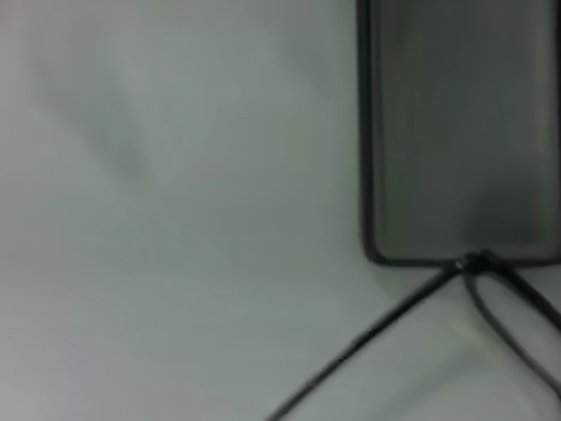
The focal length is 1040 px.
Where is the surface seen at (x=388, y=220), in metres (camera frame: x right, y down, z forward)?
(0.036, 0.003, 0.343)

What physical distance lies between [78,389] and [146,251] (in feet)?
0.155

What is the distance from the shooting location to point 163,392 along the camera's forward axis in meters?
0.328

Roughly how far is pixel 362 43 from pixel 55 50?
0.101 meters

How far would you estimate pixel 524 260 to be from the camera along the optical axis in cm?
34.8

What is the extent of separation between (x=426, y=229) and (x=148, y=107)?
10.0cm

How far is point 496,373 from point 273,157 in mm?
104

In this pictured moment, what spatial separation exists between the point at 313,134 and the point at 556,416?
4.95 inches

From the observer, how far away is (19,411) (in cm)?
32.1

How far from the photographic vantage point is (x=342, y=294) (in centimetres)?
34.0

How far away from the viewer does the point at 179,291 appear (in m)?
0.332

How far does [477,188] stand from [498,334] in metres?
0.050

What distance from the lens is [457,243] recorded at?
345mm

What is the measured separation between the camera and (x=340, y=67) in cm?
35.0

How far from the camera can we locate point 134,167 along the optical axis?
1.100 ft

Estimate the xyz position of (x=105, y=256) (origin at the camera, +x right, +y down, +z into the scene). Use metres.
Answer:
(-0.055, 0.015, 0.330)

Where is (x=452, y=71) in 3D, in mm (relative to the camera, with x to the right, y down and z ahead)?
(58, -47, 350)

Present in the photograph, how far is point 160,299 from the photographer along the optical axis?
0.331m
